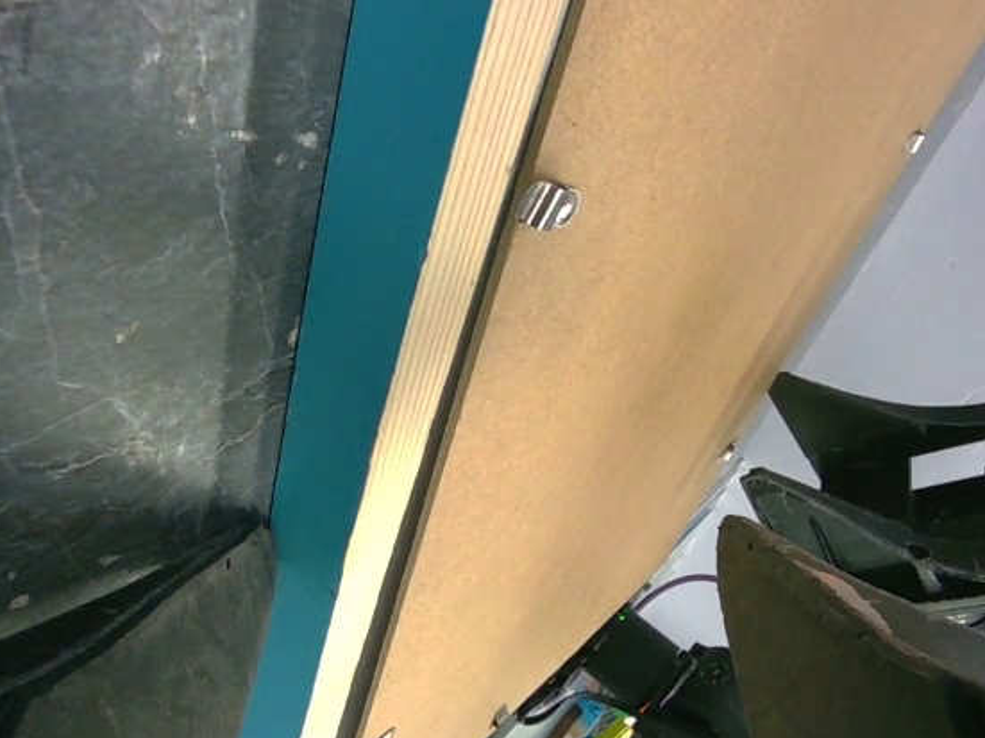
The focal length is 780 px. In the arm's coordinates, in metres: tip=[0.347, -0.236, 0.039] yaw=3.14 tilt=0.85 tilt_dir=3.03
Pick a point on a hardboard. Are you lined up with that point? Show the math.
Hardboard: pixel (735, 111)
Where the gripper would land if lowered straight down: (424, 478)
Offset right in the image ≈ 0.114 m
Offset up in the image ≈ 0.024 m
Image right, in the arm's axes = (cos(yaw), sin(yaw)) = (cos(3.14), sin(3.14)) = (-1.000, 0.002)
Image up, in the arm's axes = (-sin(yaw), cos(yaw)) = (-0.002, -1.000)
Move = offset right × image right + offset up × image up = 0.114 × (-1.000, 0.002) + 0.024 × (-0.002, -1.000) = (-0.114, -0.024) m
New position = tip + move = (0.347, -0.236) + (-0.114, -0.024) = (0.233, -0.260) m
Length of the move = √((-0.114)² + (-0.024)²) = 0.116 m
Lined up (within 0.02 m)? 0.116 ≥ 0.02, so no
